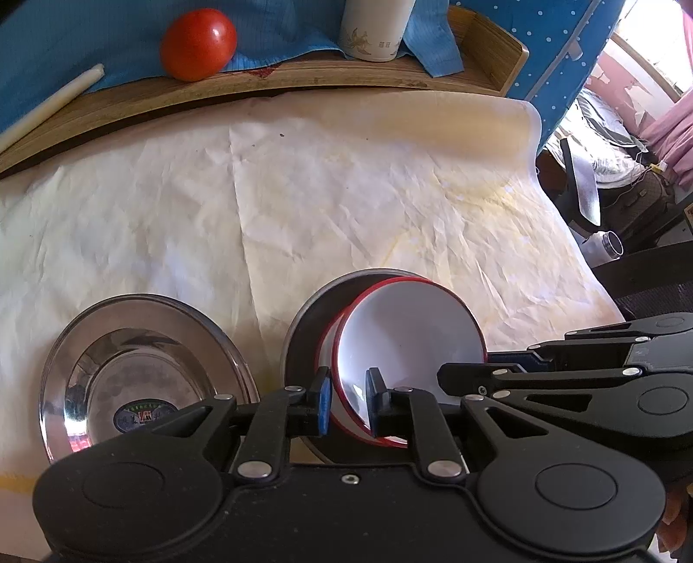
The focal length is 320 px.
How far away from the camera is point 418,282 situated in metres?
0.162

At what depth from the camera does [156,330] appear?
18.1 centimetres

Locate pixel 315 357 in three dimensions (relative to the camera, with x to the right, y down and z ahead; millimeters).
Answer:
(-18, 31, 165)

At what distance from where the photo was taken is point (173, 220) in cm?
23.3

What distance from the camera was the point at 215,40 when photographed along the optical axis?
0.186m

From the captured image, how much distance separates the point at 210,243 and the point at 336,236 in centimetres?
10.1

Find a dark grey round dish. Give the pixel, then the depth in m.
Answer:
(302,338), 0.172 m

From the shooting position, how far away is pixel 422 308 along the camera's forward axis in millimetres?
168

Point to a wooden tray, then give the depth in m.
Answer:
(302, 78), 0.244 m

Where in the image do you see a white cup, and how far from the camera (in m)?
[374,30], 0.235 m

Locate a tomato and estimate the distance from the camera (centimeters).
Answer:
(198, 43), 18.0 centimeters

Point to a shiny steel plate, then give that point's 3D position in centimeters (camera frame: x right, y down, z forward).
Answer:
(87, 328), at (-17.7, 2.1, 16.4)

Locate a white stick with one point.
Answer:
(47, 113)

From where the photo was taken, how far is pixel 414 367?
172mm

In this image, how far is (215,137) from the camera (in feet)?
0.889

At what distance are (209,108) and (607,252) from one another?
0.913m

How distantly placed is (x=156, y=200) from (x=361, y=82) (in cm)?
22.2

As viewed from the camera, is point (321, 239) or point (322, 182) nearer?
point (321, 239)

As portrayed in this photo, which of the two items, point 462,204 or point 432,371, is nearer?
point 432,371

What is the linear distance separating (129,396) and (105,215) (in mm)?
164

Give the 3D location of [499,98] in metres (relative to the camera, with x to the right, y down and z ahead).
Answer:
(0.173, -0.230, 0.293)

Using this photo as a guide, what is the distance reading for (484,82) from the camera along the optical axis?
1.000 ft

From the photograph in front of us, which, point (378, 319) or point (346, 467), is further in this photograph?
point (378, 319)
